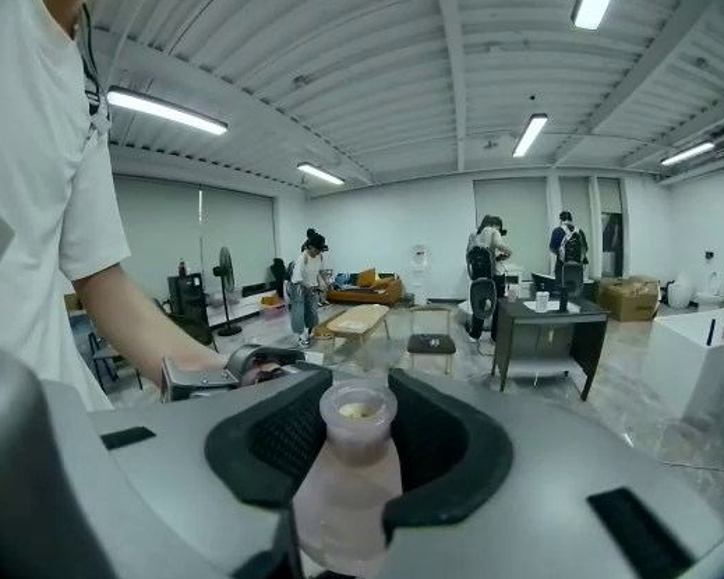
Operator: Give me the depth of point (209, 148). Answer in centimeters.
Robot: 231.4 cm
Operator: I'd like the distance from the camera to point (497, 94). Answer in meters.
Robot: 1.519 m
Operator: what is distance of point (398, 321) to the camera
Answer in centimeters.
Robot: 357.7 cm
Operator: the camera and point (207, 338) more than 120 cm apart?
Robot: Yep
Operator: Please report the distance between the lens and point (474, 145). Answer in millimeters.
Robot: 2865 mm
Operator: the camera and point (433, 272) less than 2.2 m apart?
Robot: Nope
